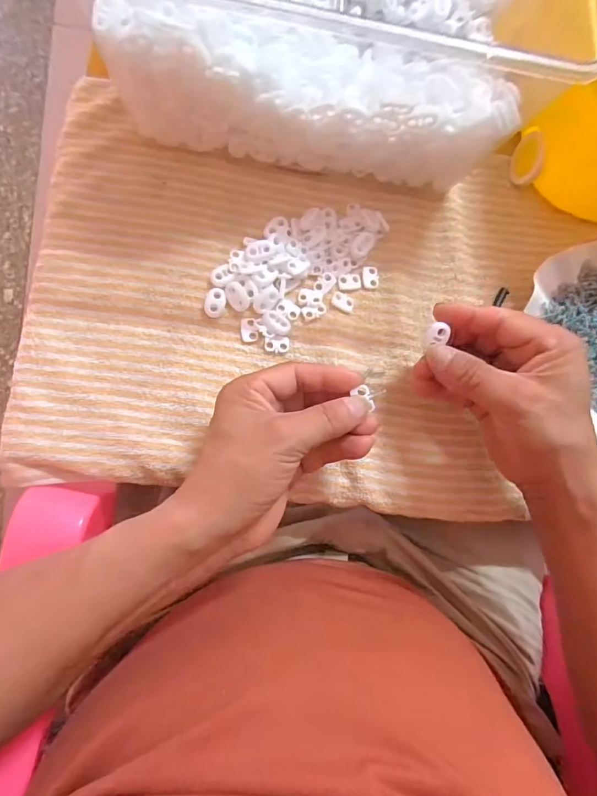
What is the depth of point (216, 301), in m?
0.327
